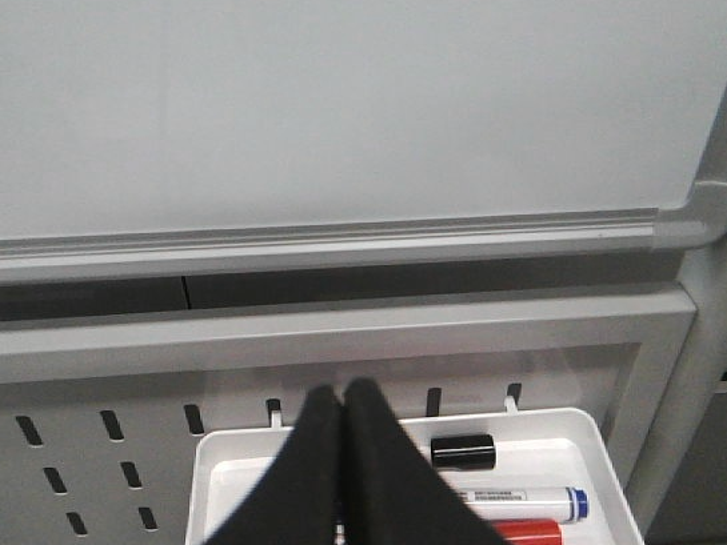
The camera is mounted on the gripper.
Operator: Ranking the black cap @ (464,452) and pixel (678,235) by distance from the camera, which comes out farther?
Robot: The black cap @ (464,452)
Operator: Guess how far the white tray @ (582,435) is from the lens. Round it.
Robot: 0.33 m
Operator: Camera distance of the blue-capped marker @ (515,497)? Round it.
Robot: 0.31 m
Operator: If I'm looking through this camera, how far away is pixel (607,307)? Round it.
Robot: 0.29 m
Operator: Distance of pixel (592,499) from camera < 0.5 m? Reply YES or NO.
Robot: YES
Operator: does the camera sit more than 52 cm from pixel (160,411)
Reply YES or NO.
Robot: NO
